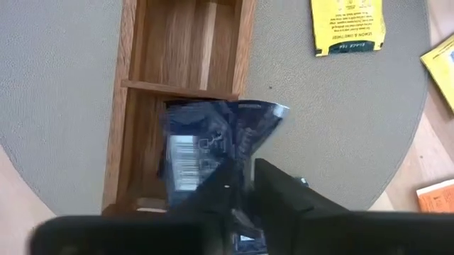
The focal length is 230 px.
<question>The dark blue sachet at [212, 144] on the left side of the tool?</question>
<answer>yes</answer>
